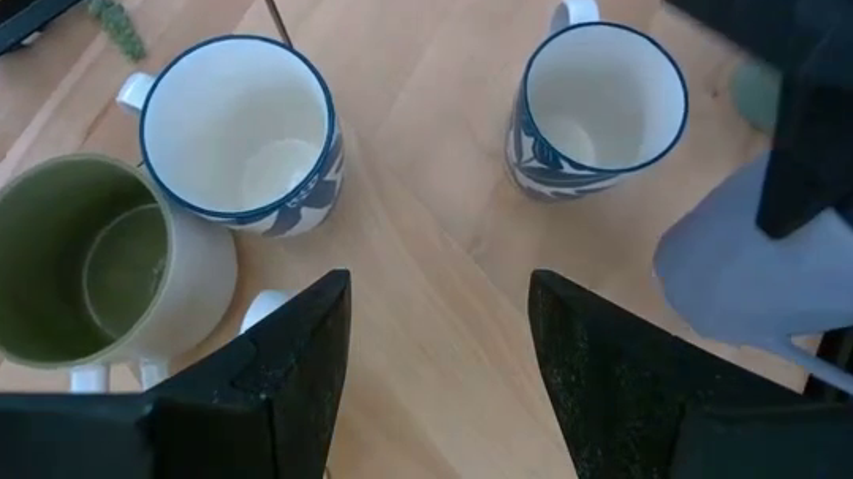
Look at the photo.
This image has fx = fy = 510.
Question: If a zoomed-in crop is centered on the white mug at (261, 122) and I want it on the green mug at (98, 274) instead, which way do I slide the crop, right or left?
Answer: left

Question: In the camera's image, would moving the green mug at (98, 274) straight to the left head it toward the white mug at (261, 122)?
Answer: no

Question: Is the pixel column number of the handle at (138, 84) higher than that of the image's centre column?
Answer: no

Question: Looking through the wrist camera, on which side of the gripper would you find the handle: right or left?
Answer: left

